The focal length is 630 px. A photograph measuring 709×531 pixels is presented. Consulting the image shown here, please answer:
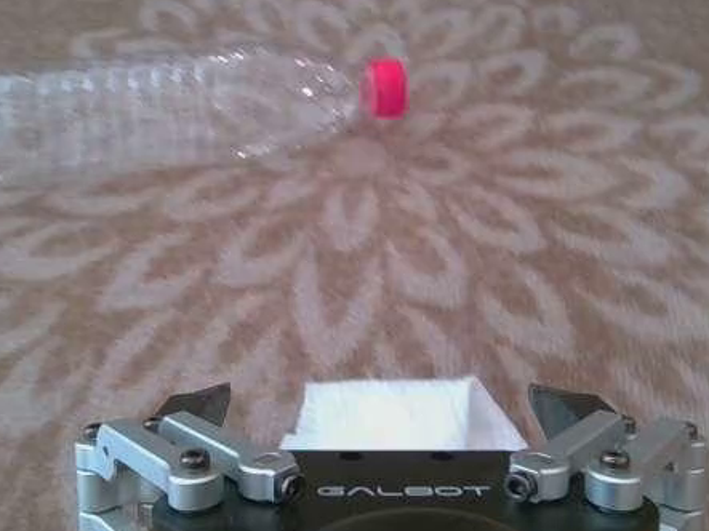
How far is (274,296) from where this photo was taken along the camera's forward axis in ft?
0.970

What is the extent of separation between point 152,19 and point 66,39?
0.060m

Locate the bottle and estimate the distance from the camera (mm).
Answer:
(167,106), 355 mm

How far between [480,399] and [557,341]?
49 millimetres

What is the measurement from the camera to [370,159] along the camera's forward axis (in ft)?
1.149

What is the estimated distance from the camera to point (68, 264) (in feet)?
1.009

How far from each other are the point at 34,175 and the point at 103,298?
103 millimetres

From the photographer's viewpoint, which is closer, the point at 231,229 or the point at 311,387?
the point at 311,387

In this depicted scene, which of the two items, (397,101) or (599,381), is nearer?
(599,381)

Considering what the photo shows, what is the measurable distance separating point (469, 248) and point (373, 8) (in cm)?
22.2

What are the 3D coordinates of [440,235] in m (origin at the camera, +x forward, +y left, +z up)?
(0.318, -0.044, 0.015)

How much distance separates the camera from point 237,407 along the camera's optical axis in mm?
264

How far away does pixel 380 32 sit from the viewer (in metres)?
0.424

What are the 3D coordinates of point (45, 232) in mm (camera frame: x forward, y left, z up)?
(320, 160, 17)

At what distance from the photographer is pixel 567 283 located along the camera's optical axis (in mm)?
300

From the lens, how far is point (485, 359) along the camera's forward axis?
0.276 metres

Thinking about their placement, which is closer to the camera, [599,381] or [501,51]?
[599,381]

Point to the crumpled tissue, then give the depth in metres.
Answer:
(399, 411), 0.253 metres

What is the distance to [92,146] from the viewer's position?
0.353 meters
